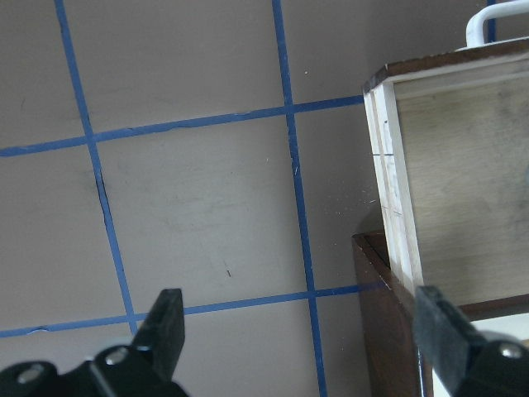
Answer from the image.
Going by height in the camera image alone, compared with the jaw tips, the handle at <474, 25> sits higher.
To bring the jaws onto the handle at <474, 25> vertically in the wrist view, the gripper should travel 14 cm up.
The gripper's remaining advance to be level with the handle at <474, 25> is 18 cm.
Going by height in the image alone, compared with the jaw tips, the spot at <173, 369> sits lower.
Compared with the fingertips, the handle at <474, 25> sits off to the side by 14 cm to the right.
